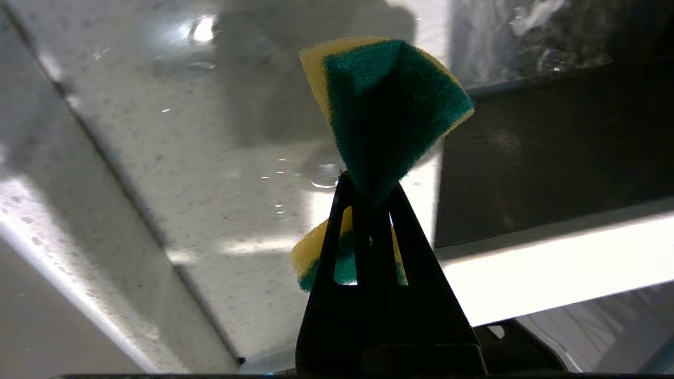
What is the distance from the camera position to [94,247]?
0.139 m

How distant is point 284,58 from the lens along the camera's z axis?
14.5cm

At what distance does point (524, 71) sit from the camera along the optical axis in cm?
37.4

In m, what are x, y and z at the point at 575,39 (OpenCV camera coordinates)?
(0.251, -0.163, 0.363)

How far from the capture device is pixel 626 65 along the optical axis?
39.0 cm

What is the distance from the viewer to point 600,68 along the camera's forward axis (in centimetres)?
38.7

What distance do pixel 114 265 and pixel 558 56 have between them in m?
0.442

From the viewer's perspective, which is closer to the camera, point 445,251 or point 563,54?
point 445,251

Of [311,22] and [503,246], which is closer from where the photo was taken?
[311,22]

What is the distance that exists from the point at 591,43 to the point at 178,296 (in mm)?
461

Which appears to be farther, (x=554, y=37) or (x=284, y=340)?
(x=554, y=37)

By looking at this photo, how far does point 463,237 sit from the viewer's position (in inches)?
9.93

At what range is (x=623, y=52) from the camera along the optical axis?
38.1cm

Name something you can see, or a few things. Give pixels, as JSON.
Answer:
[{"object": "yellow-and-green sponge", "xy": [384, 105]}]

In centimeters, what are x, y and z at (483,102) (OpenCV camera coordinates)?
(15.7, -9.9, 37.4)

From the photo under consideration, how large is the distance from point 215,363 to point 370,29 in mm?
224

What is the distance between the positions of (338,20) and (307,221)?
107 mm

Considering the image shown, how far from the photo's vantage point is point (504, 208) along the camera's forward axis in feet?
0.883
